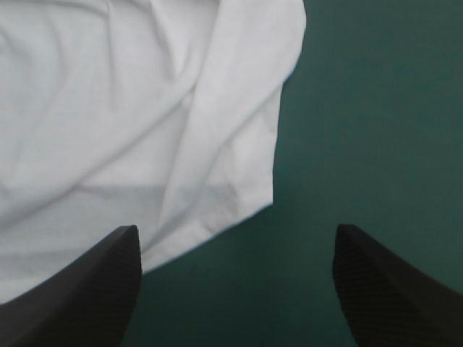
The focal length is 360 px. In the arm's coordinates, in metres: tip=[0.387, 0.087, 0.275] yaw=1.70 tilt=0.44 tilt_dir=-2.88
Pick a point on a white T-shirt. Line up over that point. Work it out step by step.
White T-shirt: pixel (140, 104)
Spot straight below the gripper: (244, 212)
Offset right in the image ≈ -0.095 m
Offset up in the image ≈ 0.093 m
Image right, in the arm's axes = (cos(yaw), sin(yaw)) = (cos(1.70), sin(1.70)) = (-0.129, 0.992)
Image up, in the arm's axes = (-sin(yaw), cos(yaw)) = (-0.992, -0.129)
Move = offset right * image right + offset up * image up = -0.095 * (-0.129, 0.992) + 0.093 * (-0.992, -0.129) = (-0.080, -0.106) m
Target = tip + move = (0.387, 0.087) + (-0.080, -0.106) = (0.307, -0.019) m
Distance to move = sqrt((-0.080)^2 + (-0.106)^2) = 0.133 m
Already lined up (within 0.02 m)? 0.133 >= 0.02, so no
